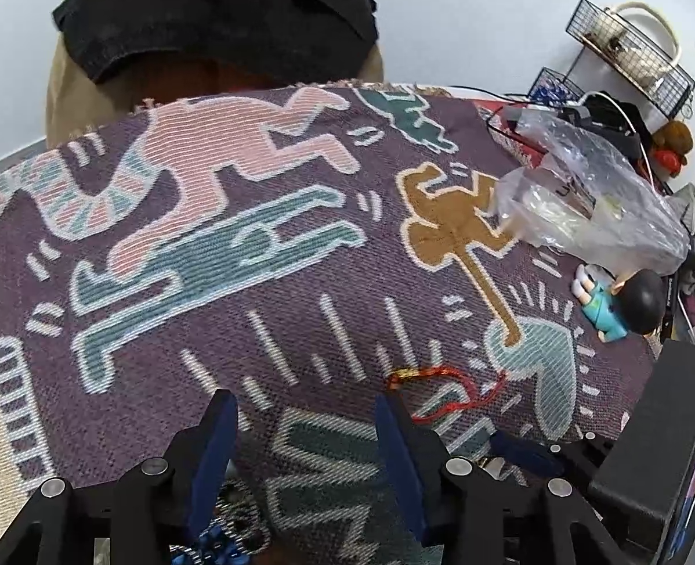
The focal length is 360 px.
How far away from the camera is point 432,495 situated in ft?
0.229

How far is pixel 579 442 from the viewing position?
179mm

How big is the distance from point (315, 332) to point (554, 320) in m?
0.226

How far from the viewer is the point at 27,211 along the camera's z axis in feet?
0.670

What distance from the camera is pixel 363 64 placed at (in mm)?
472

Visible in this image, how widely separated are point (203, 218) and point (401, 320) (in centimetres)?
16.2

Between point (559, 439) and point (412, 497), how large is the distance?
9.21 inches

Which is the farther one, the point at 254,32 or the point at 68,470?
the point at 254,32

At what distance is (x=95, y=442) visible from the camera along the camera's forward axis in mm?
150

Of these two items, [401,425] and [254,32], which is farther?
[254,32]

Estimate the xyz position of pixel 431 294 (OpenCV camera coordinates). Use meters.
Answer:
(0.064, 0.008, 0.267)

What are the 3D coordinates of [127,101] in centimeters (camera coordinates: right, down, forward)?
(-27.9, -24.6, 36.1)

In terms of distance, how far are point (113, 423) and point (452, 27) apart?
1118 millimetres

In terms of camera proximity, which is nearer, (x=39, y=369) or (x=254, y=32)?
(x=39, y=369)

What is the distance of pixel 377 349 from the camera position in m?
0.230

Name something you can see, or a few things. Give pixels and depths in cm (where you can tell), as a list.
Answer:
- cloth (214, 226): 24.7 cm
- red bracelet (440, 389)

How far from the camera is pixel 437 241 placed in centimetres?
29.8

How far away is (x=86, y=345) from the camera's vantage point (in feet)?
0.577
